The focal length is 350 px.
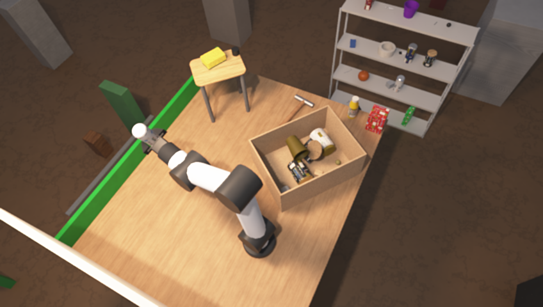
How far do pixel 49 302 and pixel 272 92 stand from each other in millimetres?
1966

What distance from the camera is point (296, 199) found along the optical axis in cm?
145.4

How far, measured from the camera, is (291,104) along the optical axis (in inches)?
71.15

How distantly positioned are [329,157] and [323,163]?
0.045 meters

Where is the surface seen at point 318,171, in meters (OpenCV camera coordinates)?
(0.212, 0.079, 1.563)

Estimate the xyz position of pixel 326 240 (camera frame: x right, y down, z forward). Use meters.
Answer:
(0.223, 0.356, 1.415)

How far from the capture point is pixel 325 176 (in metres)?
1.404

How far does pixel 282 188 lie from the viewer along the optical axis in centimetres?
150.7

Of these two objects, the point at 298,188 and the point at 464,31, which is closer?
the point at 298,188

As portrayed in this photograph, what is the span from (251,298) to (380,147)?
1.792 meters

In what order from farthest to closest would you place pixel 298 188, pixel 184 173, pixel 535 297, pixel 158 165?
pixel 535 297, pixel 158 165, pixel 298 188, pixel 184 173

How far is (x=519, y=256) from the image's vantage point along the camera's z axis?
223.0 cm

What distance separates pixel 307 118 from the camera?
1566mm

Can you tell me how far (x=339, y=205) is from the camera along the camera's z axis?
149.3 centimetres

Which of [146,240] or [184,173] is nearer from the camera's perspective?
[184,173]

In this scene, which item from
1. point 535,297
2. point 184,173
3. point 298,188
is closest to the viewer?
point 184,173

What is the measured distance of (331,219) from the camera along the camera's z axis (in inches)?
57.61

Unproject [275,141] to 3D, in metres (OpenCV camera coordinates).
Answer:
(0.019, -0.057, 1.593)

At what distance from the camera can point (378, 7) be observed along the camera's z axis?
219.4cm

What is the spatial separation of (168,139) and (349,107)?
0.909m

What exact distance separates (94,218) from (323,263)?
3.277 ft

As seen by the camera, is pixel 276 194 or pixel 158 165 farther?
pixel 158 165

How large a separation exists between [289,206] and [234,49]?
75.8 centimetres
